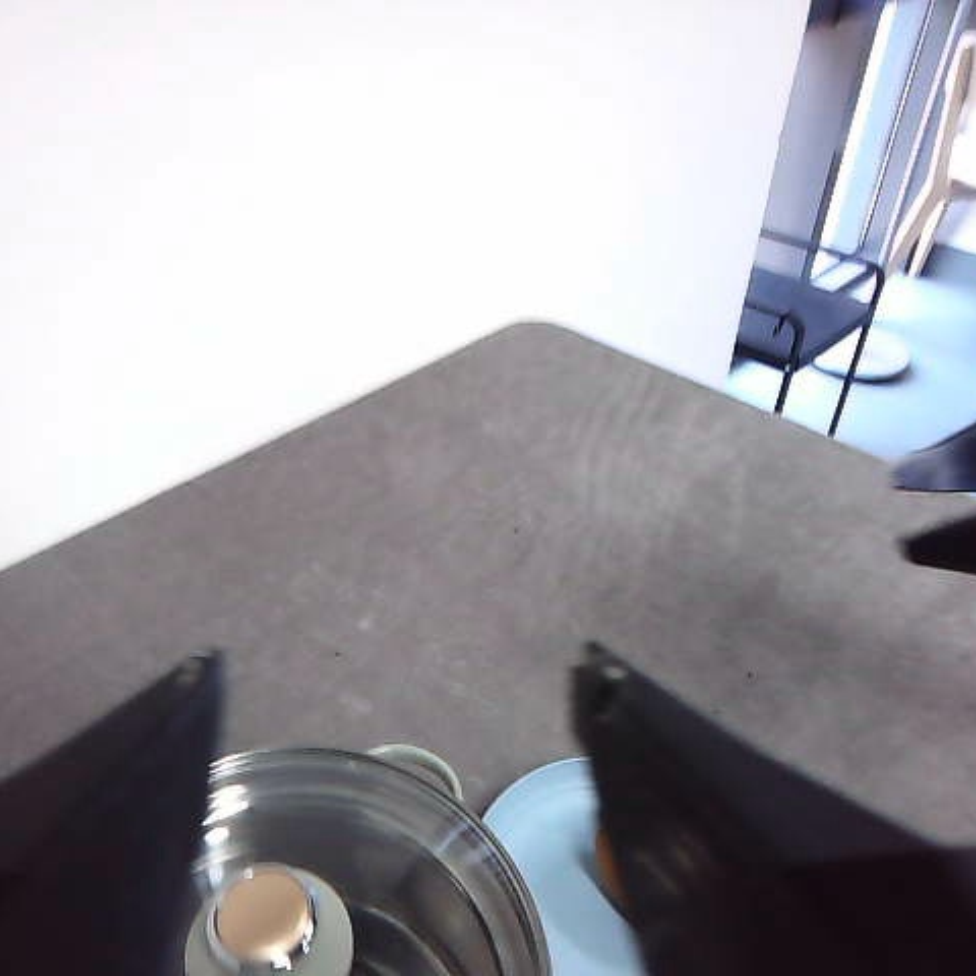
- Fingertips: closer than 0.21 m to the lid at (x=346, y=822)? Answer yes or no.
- no
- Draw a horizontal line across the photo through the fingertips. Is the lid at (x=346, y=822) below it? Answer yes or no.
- yes
